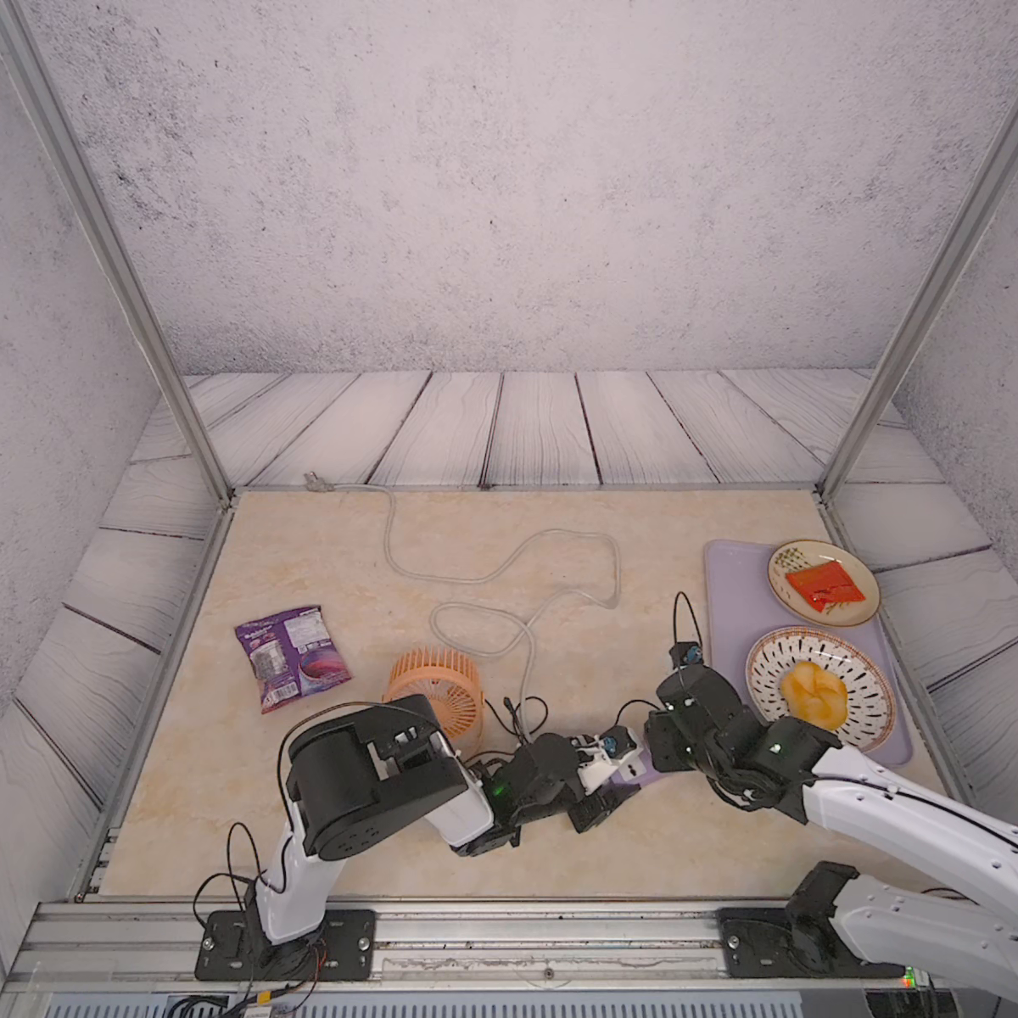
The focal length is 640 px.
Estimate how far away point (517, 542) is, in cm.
114.5
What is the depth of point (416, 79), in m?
0.772
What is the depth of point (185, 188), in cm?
86.2
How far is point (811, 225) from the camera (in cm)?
89.9
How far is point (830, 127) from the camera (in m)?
0.811
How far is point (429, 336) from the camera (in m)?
1.028
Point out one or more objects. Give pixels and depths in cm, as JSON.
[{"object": "purple snack bag", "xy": [294, 654], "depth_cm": 97.1}, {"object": "red food piece", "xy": [825, 584], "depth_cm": 105.9}, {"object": "plate with red food", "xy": [823, 584], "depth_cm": 105.9}, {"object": "grey power strip cord", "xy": [463, 622], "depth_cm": 104.5}]
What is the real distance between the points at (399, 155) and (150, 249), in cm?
38.9
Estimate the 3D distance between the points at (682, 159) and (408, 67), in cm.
36.2
